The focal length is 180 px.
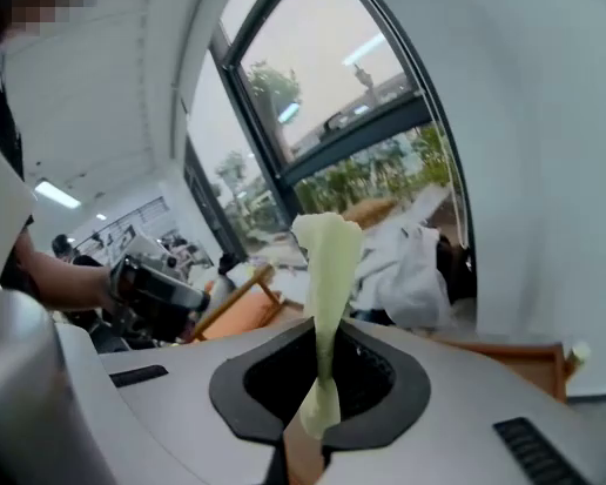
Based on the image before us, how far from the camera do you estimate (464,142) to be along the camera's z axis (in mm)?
191

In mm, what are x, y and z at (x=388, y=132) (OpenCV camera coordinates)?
(277, -370, 486)

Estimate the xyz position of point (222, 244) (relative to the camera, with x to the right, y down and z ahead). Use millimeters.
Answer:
(-1507, 52, 3227)

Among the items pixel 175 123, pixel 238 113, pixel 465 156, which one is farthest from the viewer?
pixel 175 123

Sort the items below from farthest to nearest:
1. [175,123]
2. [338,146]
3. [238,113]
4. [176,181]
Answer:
[176,181]
[175,123]
[238,113]
[338,146]

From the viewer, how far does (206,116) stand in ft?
4.272

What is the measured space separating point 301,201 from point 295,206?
0.053m

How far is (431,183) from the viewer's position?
2.292 feet

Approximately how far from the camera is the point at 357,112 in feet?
1.759

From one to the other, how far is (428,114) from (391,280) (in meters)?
0.507

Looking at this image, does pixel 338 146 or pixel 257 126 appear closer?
pixel 338 146

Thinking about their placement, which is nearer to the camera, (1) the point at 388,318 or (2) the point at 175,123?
(1) the point at 388,318

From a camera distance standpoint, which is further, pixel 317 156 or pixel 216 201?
pixel 216 201

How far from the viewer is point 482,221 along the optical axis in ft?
0.722

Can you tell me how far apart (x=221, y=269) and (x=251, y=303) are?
6.258 feet

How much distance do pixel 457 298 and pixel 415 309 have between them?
17.6 centimetres

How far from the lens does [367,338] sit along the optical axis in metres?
0.079

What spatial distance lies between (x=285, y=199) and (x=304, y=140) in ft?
1.212

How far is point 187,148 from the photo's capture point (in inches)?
78.38

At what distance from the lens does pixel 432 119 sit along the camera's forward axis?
1.204ft

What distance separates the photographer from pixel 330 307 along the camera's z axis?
94mm

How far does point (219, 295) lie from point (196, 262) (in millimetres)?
1545

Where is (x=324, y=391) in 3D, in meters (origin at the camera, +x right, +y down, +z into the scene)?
(0.011, 0.096, 0.095)
